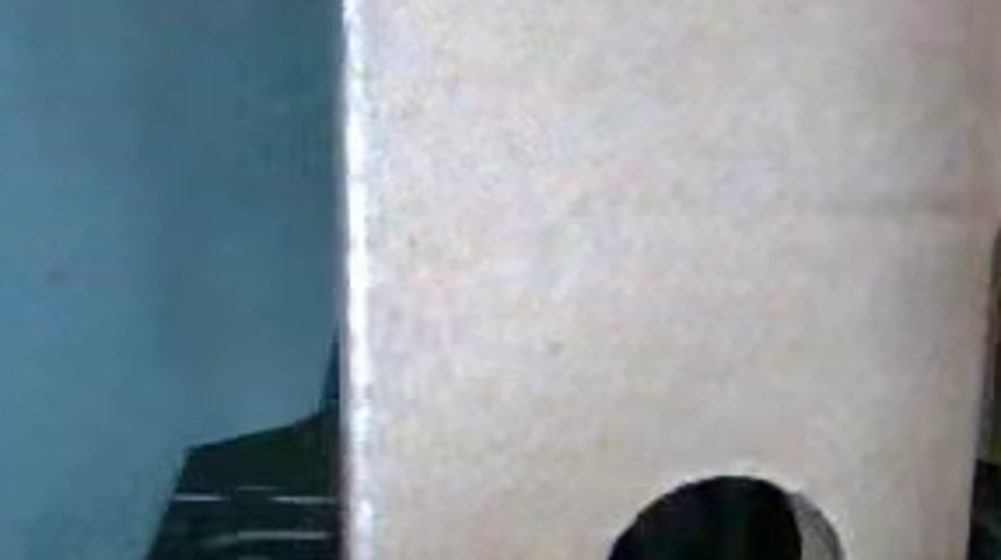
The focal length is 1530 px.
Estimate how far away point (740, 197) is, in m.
0.12
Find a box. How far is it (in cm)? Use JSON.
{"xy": [691, 313], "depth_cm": 12.2}
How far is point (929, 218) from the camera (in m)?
0.12
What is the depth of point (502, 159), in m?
0.12
